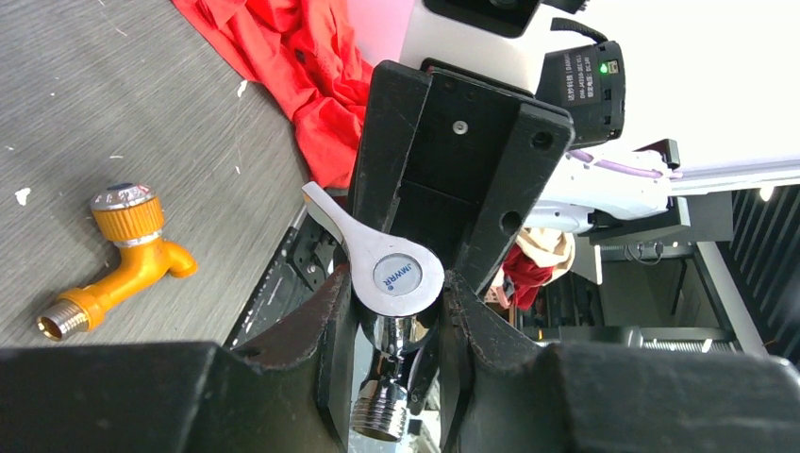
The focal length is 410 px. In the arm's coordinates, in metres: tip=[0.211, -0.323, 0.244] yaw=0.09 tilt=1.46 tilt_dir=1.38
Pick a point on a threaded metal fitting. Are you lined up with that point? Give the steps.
Threaded metal fitting: at (62, 321)
Spot straight below the gripper: (18, 317)
Offset right in the picture ≈ 0.010 m
Offset up in the picture ≈ -0.002 m
Picture right, in the arm's axes = (cos(yaw), sin(yaw)) = (cos(0.09), sin(0.09)) = (0.996, 0.090)
Picture up, in the arm's axes = (-sin(yaw), cos(yaw)) = (-0.090, 0.996)
Move = offset right × picture right + offset up × picture up = 0.010 × (0.996, 0.090) + (-0.002) × (-0.090, 0.996) = (0.010, -0.001) m
Target = tip + move = (0.211, -0.323) + (0.010, -0.001) = (0.221, -0.324) m
Distance to move = √(0.010² + (-0.001)²) = 0.010 m
Lined up (within 0.02 m)? 0.010 < 0.02, so yes
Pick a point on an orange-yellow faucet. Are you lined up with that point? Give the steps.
Orange-yellow faucet: at (125, 208)
Spot straight below the gripper: (18, 317)
Offset right in the picture ≈ 0.017 m
Offset up in the picture ≈ 0.070 m
Picture right, in the arm's axes = (cos(yaw), sin(yaw)) = (cos(0.09), sin(0.09)) = (0.996, 0.090)
Picture up, in the arm's axes = (-sin(yaw), cos(yaw)) = (-0.090, 0.996)
Move = offset right × picture right + offset up × picture up = 0.017 × (0.996, 0.090) + 0.070 × (-0.090, 0.996) = (0.011, 0.071) m
Target = tip + move = (0.211, -0.323) + (0.011, 0.071) = (0.222, -0.252) m
Distance to move = √(0.011² + 0.071²) = 0.072 m
Lined up (within 0.02 m)? 0.072 ≥ 0.02, so no
